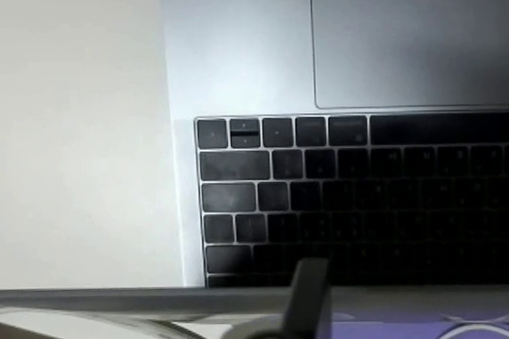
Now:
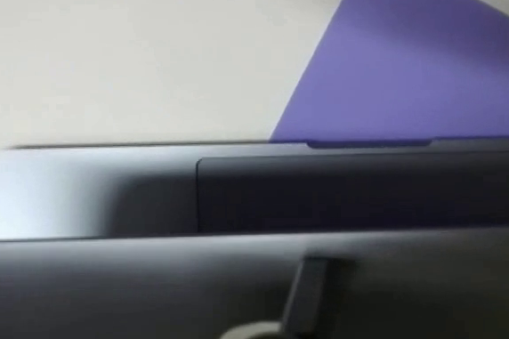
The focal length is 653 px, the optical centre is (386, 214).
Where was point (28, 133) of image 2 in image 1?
out of view
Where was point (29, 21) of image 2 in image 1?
out of view
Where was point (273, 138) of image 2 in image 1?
out of view
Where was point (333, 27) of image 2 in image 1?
out of view
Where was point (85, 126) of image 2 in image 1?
out of view
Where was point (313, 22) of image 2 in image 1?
out of view
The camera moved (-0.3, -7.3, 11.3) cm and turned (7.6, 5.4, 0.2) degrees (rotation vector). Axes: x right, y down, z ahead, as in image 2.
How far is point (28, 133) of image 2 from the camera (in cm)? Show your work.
Match in image 1: out of view, so can't triangulate
Depth ≈ 25.9 cm
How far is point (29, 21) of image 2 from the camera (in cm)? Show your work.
Match in image 1: out of view, so can't triangulate
Depth ≈ 25.8 cm
